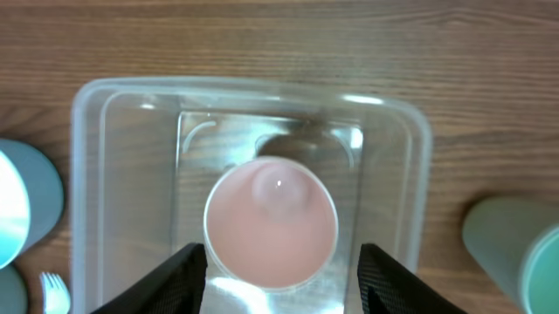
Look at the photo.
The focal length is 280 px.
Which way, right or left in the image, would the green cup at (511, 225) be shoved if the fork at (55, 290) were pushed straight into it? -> Right
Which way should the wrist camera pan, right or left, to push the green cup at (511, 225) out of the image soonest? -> Left
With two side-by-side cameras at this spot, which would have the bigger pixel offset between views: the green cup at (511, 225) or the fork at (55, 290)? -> The green cup
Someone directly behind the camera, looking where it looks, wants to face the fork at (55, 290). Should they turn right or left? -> Left
